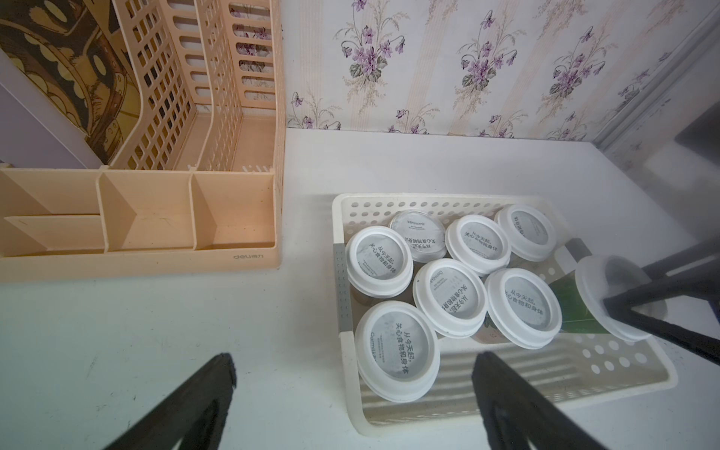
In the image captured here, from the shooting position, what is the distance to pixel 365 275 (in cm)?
23.6

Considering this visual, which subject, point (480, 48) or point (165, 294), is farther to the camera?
point (480, 48)

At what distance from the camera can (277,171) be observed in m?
0.293

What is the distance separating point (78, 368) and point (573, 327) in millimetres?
467

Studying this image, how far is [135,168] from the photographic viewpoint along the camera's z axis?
11.62 inches

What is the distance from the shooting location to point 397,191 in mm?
429

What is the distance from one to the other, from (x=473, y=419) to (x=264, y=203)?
0.277m

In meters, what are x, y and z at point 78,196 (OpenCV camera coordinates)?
(-0.282, -0.024, 0.257)

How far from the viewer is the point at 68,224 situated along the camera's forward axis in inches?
9.70

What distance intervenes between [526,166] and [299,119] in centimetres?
48.0

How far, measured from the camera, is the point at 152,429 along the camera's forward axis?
61 millimetres

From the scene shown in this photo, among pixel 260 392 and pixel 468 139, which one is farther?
pixel 468 139

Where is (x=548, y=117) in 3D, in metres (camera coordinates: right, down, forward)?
(0.467, -0.237, 0.610)

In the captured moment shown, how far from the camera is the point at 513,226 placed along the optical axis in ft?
0.984

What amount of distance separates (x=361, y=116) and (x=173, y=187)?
378 millimetres

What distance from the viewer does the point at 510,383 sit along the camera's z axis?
0.245ft

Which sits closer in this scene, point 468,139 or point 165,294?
point 165,294

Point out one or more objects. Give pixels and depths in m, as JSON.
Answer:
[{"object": "basket", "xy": [389, 199], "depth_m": 0.303}, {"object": "eighth cup", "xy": [597, 280], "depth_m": 0.225}]
